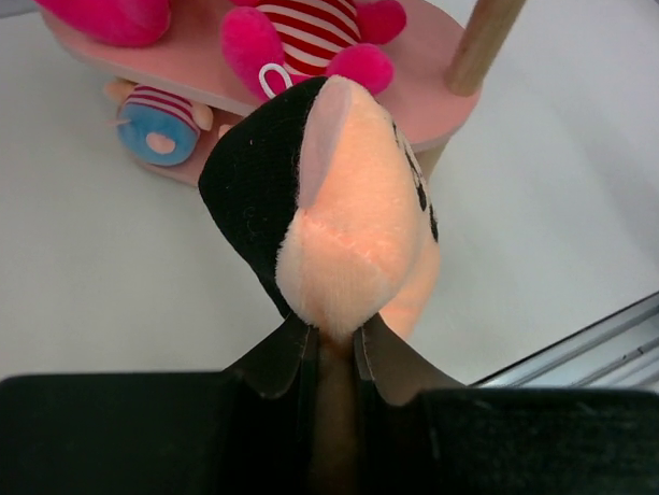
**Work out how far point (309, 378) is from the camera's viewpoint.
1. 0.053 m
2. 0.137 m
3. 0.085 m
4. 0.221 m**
3

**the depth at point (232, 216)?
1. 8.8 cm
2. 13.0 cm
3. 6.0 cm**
2

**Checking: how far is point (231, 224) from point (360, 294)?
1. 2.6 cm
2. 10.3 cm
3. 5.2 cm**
3

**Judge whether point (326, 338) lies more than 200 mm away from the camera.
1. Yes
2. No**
2

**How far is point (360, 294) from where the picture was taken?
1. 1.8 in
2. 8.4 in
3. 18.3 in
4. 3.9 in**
4

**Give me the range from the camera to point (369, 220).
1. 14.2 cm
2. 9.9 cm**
2

